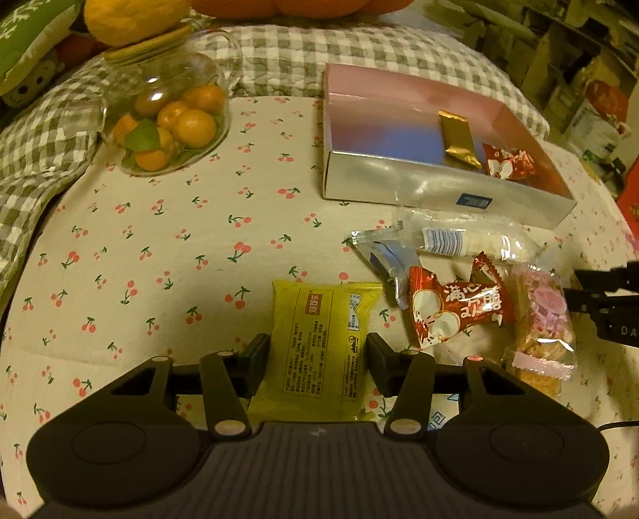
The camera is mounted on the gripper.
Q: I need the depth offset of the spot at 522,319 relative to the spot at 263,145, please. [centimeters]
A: -11.9
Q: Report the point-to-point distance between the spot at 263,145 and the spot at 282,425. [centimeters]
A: 26.3
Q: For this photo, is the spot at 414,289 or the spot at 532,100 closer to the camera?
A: spot at 414,289
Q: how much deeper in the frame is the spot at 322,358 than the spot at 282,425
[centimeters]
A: 7.6
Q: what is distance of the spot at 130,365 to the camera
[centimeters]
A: 15.5
